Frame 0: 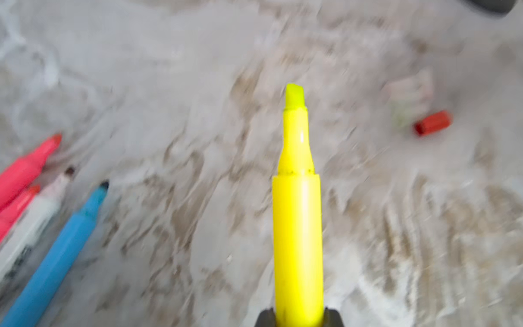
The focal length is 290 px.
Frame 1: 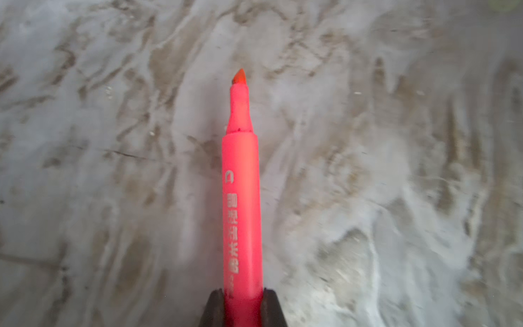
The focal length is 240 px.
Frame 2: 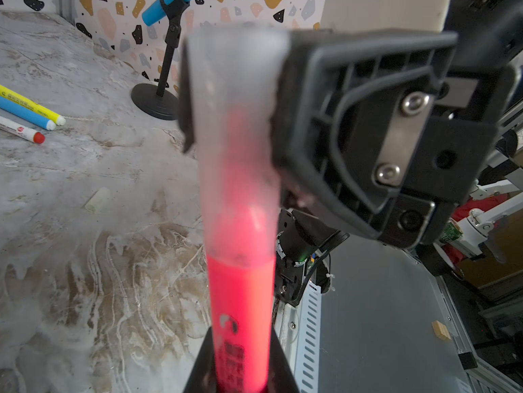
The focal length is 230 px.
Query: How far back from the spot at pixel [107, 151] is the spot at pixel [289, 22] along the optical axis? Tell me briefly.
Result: 16.8cm behind.
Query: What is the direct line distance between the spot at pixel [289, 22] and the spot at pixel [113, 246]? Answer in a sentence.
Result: It's about 56.2cm.
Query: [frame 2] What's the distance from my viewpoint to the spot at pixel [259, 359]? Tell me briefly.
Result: Around 5.8cm.
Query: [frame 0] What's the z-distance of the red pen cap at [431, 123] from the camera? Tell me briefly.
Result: 27.0cm.
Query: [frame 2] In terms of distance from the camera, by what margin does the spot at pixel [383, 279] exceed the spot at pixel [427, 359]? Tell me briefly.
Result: About 9.6cm.
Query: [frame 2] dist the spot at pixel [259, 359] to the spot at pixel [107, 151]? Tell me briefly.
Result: approx 42.4cm
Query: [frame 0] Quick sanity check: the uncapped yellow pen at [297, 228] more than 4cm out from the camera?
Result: yes
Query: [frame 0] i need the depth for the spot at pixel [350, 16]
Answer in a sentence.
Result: Its depth is about 34.0cm.
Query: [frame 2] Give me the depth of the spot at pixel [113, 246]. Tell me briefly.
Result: About 28.2cm from the camera.
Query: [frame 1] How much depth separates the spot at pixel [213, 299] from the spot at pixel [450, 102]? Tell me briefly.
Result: Estimated 6.8cm.
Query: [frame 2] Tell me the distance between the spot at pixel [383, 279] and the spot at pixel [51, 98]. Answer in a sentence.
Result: The distance is about 77.7cm.
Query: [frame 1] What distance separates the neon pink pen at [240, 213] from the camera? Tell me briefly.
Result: Approximately 8.8cm.
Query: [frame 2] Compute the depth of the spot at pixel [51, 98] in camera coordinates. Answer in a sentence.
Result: I'd say 38.2cm.
